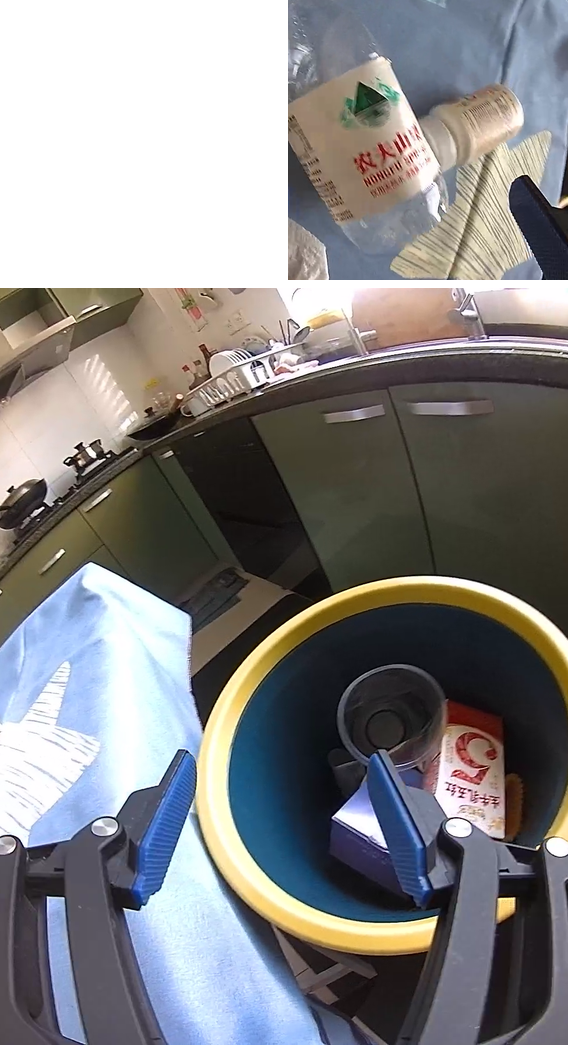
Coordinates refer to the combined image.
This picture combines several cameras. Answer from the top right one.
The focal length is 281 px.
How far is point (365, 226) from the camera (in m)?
0.128
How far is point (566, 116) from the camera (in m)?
0.308
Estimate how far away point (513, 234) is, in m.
0.248
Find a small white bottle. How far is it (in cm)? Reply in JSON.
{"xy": [482, 122], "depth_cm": 17.8}
